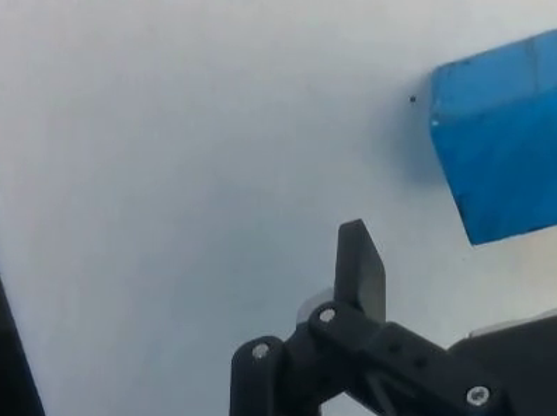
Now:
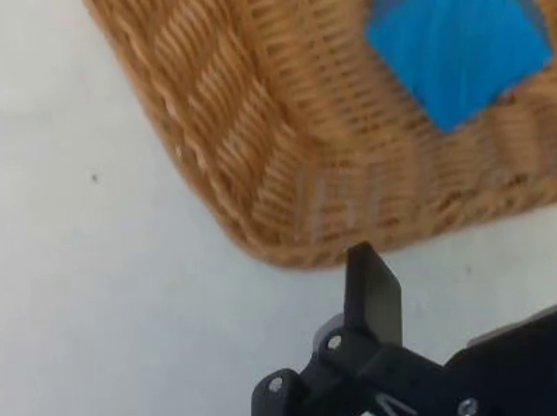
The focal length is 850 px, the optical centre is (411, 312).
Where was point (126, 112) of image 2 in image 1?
out of view
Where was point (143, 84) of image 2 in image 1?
out of view
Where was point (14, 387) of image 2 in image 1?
out of view
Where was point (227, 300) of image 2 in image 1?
out of view
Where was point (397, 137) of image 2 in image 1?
out of view
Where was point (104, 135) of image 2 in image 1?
out of view
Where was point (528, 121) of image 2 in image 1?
out of view
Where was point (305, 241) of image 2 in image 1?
out of view
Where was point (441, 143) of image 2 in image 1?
out of view
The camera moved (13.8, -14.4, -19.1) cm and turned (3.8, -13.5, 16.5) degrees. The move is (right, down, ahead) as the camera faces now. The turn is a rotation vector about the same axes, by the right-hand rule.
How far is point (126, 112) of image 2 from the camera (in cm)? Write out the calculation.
In image 1: out of view, so can't triangulate
Estimated depth ≈ 39.6 cm
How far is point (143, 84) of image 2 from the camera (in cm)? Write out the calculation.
In image 1: out of view, so can't triangulate
Estimated depth ≈ 32.4 cm
